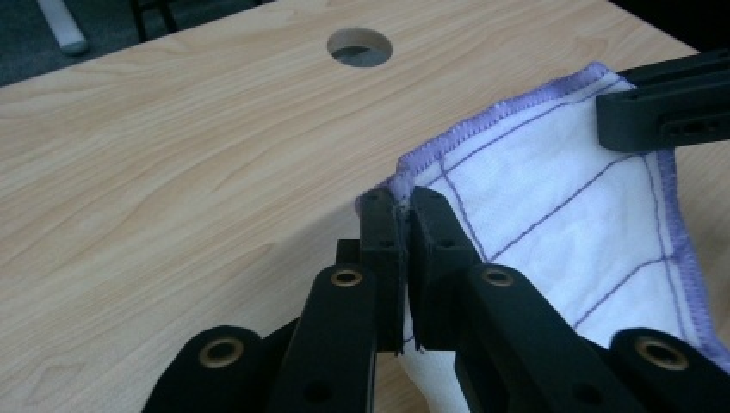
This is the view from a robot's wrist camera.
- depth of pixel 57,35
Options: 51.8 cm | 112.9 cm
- 112.9 cm
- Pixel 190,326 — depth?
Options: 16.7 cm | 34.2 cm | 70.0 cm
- 16.7 cm
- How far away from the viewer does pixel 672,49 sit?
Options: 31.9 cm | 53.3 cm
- 31.9 cm
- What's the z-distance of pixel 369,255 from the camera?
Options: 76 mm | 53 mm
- 76 mm
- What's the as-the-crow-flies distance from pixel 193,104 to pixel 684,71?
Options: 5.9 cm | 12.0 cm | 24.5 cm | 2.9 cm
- 24.5 cm
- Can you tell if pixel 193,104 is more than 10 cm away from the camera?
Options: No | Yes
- Yes
